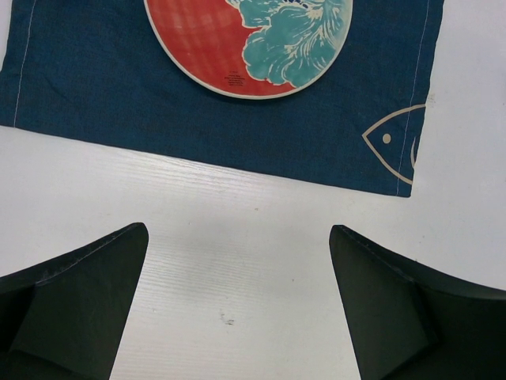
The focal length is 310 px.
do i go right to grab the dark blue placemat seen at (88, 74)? No.
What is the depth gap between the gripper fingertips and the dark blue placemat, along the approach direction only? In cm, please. Around 20.9 centimeters.
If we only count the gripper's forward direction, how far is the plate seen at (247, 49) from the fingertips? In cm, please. Around 24.3 centimeters.
